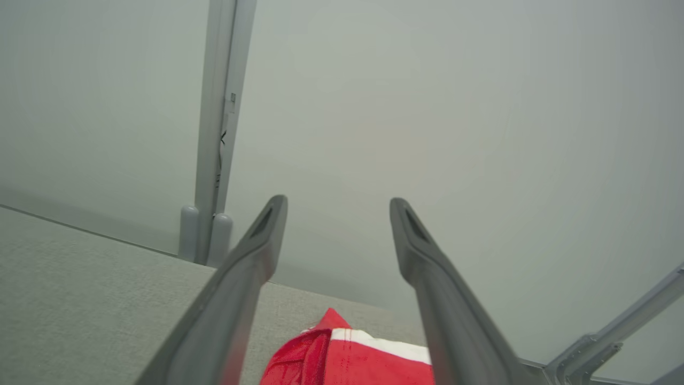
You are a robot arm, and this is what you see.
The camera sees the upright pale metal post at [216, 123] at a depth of 47.7 cm.
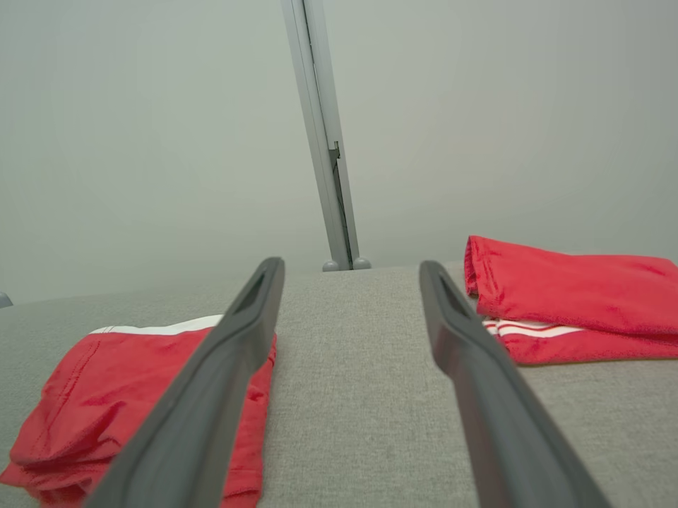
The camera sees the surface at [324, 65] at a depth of 62.1 cm.
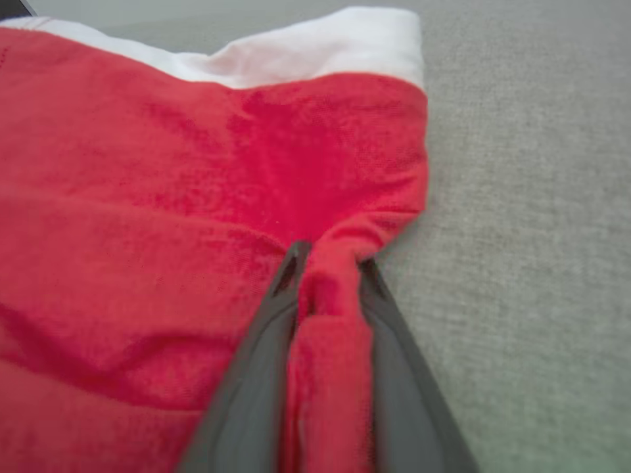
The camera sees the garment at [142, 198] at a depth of 9.7 cm.
